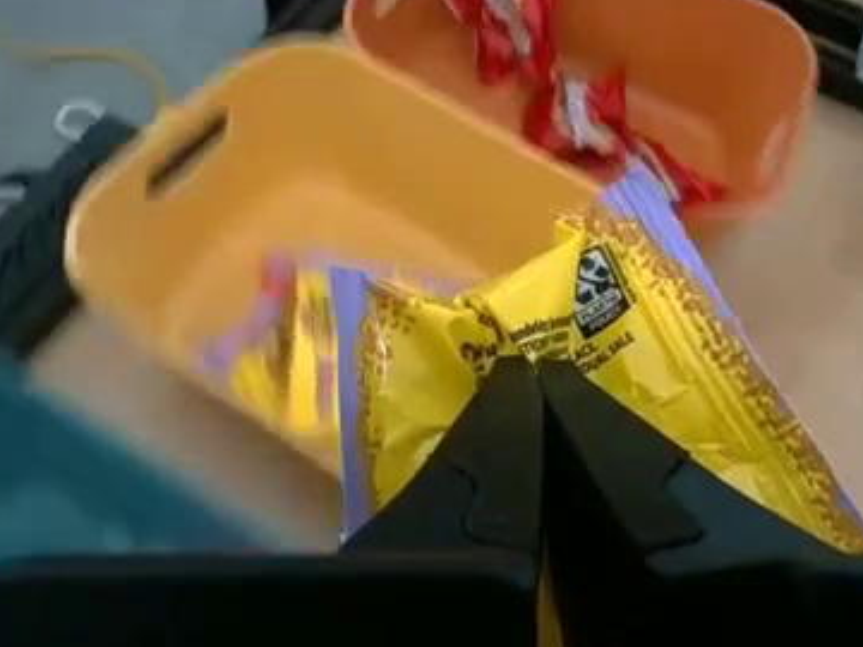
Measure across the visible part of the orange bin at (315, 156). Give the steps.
Real size ≈ 15.7 cm
Edge pixels: (80, 293), (475, 119)
Size in the image = √((475 − 80)² + (293 − 119)²) = 432 px
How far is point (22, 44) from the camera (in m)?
1.541
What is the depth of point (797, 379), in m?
0.363
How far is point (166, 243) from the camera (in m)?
0.309
